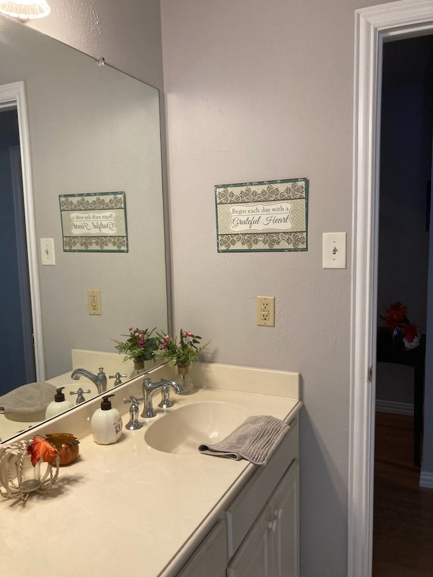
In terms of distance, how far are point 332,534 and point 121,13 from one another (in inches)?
80.9

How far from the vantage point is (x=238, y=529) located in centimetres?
123

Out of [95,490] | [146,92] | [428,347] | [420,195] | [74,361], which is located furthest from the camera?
[420,195]

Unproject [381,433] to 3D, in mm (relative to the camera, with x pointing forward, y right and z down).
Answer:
(3609, 1245, 1090)

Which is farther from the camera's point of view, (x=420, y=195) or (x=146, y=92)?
(x=420, y=195)

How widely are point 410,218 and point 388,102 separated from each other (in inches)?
36.8

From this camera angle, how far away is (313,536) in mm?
1838

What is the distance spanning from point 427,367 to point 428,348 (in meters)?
0.12

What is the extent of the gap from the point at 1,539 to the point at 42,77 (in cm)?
117

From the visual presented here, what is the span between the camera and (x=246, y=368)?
6.13 feet

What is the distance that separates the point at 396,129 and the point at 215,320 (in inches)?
108

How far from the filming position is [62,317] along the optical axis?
1.46 meters

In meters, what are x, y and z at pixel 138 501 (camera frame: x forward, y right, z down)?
(1.12, -0.18, 0.50)

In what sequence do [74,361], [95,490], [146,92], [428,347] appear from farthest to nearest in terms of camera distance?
[428,347], [146,92], [74,361], [95,490]

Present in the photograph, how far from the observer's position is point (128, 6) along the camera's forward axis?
1.72 metres

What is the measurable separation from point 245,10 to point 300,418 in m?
1.51

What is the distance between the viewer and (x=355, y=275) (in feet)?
5.46

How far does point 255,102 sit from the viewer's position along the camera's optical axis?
5.76 ft

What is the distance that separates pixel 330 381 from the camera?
1.75 metres

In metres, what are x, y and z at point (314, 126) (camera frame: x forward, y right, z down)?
(1.68, 0.34, -0.57)

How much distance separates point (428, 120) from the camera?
3701mm

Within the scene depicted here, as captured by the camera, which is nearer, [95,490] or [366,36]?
[95,490]

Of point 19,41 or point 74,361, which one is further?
point 74,361
